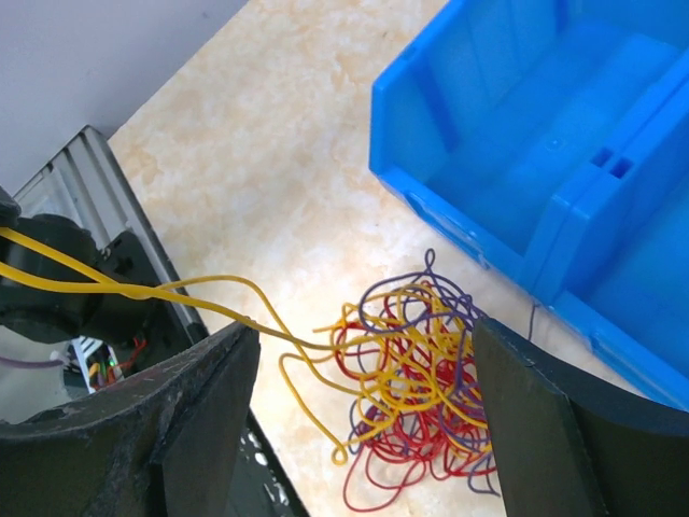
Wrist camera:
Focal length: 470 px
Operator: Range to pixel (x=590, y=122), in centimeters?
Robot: 34.0
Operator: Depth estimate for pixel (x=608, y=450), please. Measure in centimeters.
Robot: 6.2
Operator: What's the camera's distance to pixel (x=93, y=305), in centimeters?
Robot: 41.0
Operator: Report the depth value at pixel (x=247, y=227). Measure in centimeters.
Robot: 45.8
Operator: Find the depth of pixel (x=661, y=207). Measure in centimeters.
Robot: 29.8
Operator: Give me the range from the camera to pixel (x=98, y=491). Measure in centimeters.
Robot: 6.5
